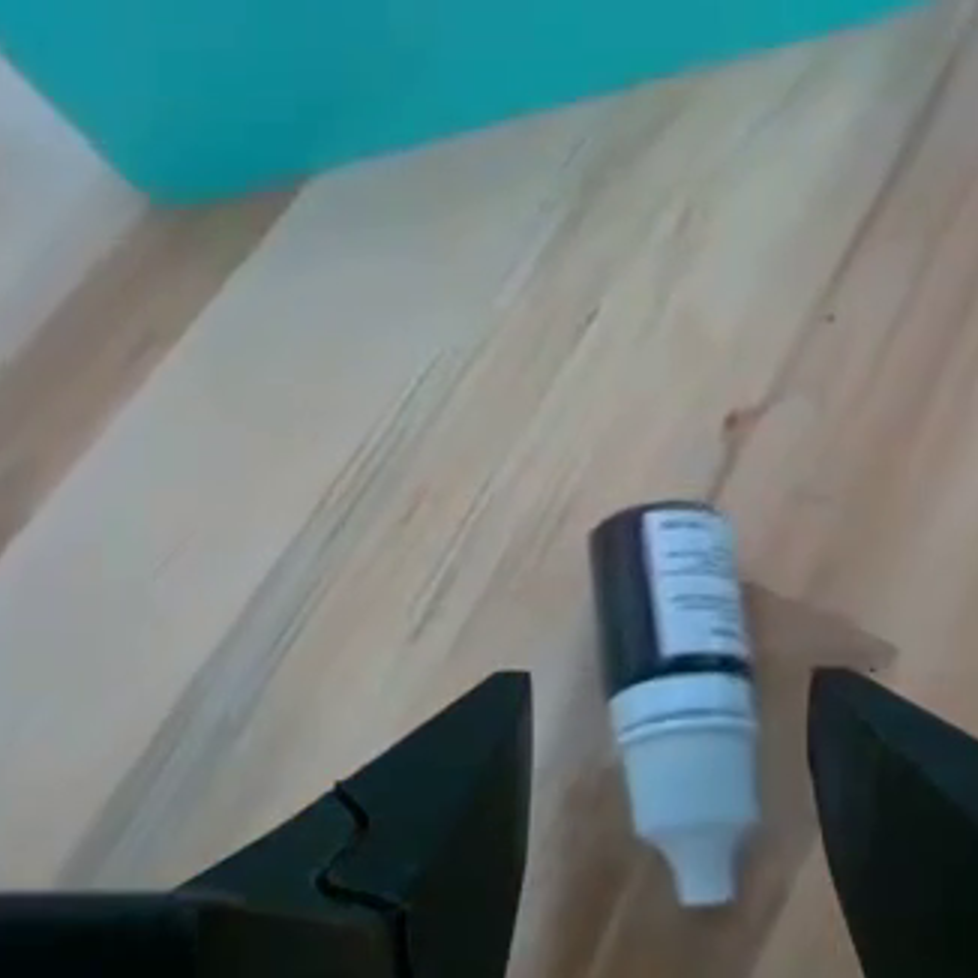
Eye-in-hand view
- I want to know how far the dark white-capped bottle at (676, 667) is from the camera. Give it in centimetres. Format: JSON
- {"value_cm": 11.6}
